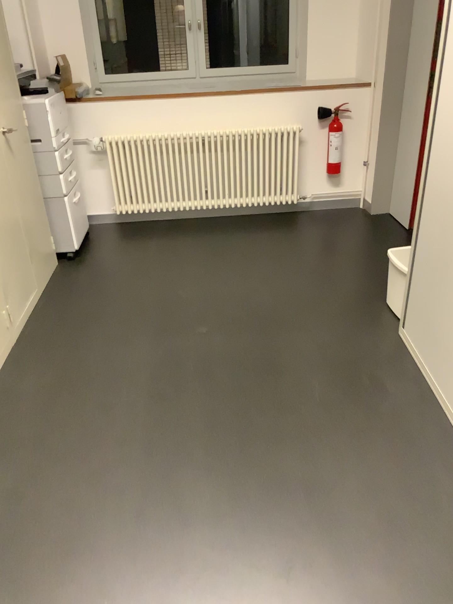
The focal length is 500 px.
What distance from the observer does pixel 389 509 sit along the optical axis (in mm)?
1627

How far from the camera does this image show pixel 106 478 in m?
1.78

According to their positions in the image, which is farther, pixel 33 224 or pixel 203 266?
pixel 203 266

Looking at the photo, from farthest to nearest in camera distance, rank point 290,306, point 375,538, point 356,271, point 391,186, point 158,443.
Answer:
point 391,186
point 356,271
point 290,306
point 158,443
point 375,538

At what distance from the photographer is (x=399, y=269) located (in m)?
2.44

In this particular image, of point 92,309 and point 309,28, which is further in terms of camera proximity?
point 309,28

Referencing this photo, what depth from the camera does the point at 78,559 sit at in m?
1.51

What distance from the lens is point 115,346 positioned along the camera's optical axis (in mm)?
2514

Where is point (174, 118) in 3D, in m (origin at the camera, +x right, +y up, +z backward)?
(-0.39, 1.36, -3.86)

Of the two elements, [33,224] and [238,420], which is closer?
[238,420]

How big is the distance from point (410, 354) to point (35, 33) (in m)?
3.39

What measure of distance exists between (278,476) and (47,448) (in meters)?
0.88

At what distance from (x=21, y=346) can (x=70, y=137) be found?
1.77 metres

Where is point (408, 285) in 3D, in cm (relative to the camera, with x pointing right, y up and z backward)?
(85, 5, -234)

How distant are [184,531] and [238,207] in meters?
2.97

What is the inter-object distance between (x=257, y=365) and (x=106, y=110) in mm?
2503

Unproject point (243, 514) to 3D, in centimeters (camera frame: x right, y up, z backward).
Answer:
(6, -71, -163)

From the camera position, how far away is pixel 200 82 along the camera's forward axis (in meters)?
4.36

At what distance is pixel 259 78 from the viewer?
4.39 m

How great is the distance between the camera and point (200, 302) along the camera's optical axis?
2.90 meters

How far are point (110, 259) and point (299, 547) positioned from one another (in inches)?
95.3

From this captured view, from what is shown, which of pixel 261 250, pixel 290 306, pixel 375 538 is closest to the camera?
pixel 375 538

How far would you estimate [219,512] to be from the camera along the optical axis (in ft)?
5.38
